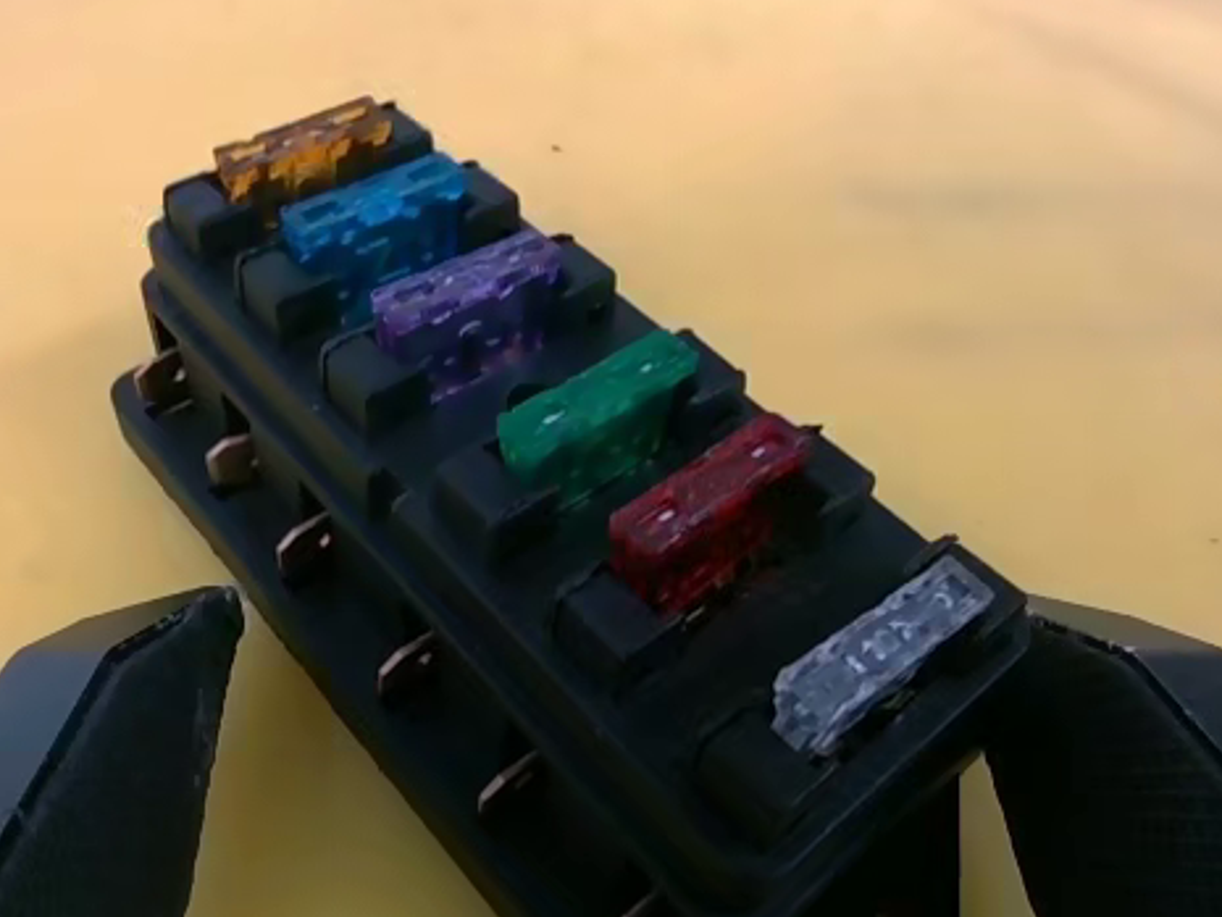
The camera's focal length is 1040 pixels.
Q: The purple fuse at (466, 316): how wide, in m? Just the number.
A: 0.011
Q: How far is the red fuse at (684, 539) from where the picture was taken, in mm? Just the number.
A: 79
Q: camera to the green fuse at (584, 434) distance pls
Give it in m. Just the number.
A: 0.087
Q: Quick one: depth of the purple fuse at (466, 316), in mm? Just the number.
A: 98
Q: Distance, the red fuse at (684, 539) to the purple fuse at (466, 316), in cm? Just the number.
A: 3.3
